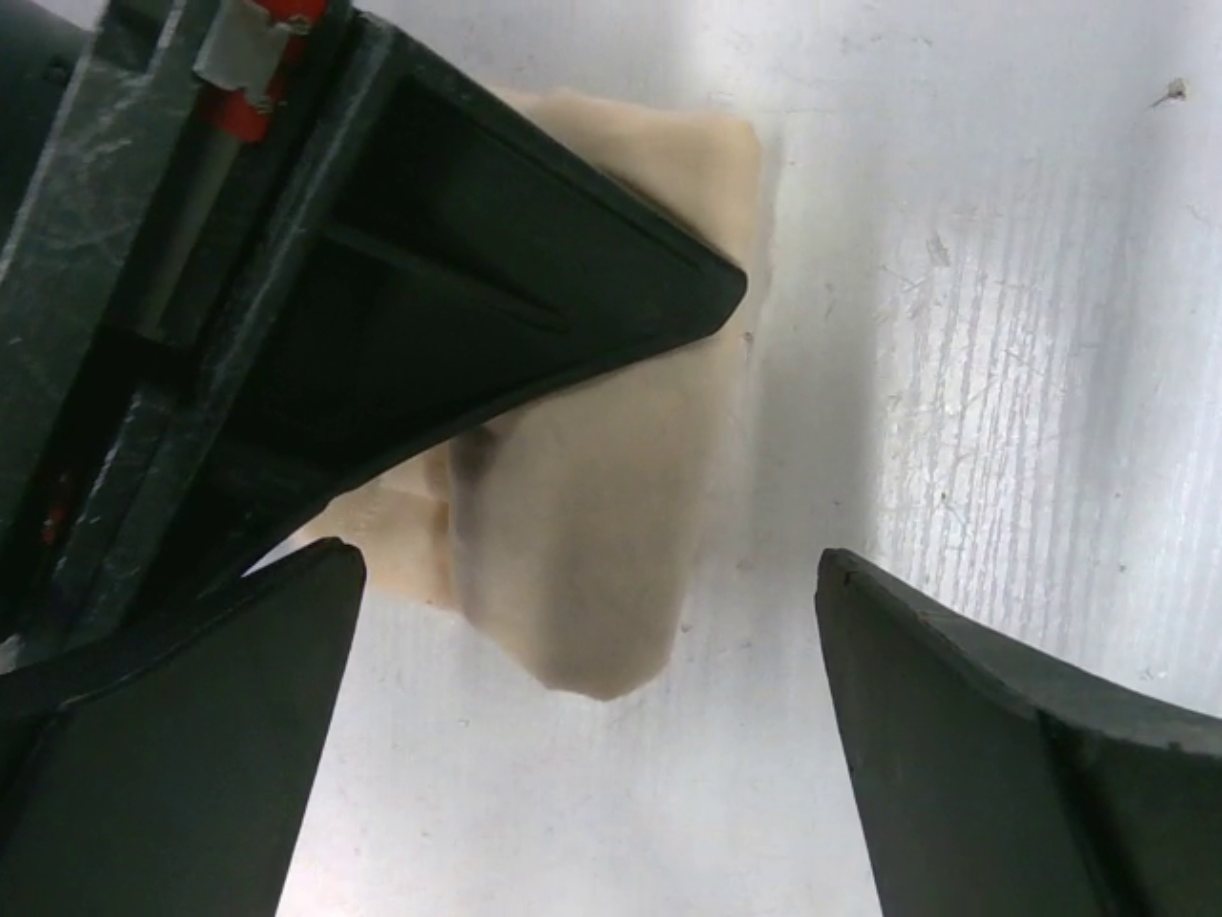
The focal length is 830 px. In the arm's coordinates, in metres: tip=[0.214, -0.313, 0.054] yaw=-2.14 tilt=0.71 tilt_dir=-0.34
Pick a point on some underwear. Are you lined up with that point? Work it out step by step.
Underwear: at (590, 554)
Going straight down, the gripper lands at: (587, 558)
Gap right in the image ≈ 0.001 m
Gap up in the image ≈ 0.001 m
Image right, in the arm's axes = (cos(yaw), sin(yaw)) = (cos(-2.14), sin(-2.14)) = (-0.539, -0.842)
Image up, in the arm's axes = (-sin(yaw), cos(yaw)) = (0.842, -0.539)
Move = gap right × image right + gap up × image up = 0.001 × (-0.539, -0.842) + 0.001 × (0.842, -0.539) = (0.000, -0.001) m
Target = tip + move = (0.214, -0.313) + (0.000, -0.001) = (0.214, -0.314) m
Length of the move = √(0.000² + (-0.001)²) = 0.001 m
Lined up (within 0.02 m)? 0.001 < 0.02, so yes
